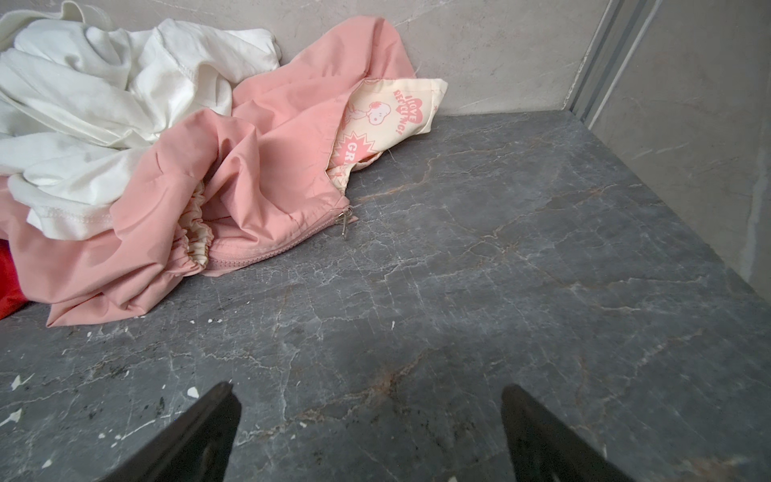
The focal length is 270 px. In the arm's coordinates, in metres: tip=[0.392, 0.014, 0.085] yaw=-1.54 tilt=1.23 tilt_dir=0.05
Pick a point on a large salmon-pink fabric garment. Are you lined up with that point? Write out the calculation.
Large salmon-pink fabric garment: pixel (231, 191)
Going straight down, the gripper lands at: (375, 439)
Gap right in the image ~ -0.107 m
Gap up in the image ~ 0.143 m
Image right, in the arm's axes = (cos(yaw), sin(yaw)) = (cos(-1.54), sin(-1.54)) = (0.031, -1.000)
Image up, in the arm's axes = (-sin(yaw), cos(yaw)) = (1.000, 0.031)
Move = gap right * image right + gap up * image up = -0.107 * (0.031, -1.000) + 0.143 * (1.000, 0.031) = (0.140, 0.111) m
Goal = tip + move = (0.392, 0.014) + (0.140, 0.111) = (0.532, 0.125) m
Distance to move = sqrt(0.140**2 + 0.111**2) = 0.179 m
Lined up (within 0.02 m)? 0.179 >= 0.02, so no
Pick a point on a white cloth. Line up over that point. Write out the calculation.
White cloth: pixel (97, 86)
Going straight down, the gripper lands at: (375, 439)
Gap right in the image ~ -0.211 m
Gap up in the image ~ 0.204 m
Image right, in the arm's axes = (cos(yaw), sin(yaw)) = (cos(-1.54), sin(-1.54)) = (0.031, -1.000)
Image up, in the arm's axes = (-sin(yaw), cos(yaw)) = (1.000, 0.031)
Move = gap right * image right + gap up * image up = -0.211 * (0.031, -1.000) + 0.204 * (1.000, 0.031) = (0.197, 0.217) m
Goal = tip + move = (0.392, 0.014) + (0.197, 0.217) = (0.589, 0.231) m
Distance to move = sqrt(0.197**2 + 0.217**2) = 0.293 m
Lined up to begin with (within 0.02 m)? 0.293 >= 0.02, so no
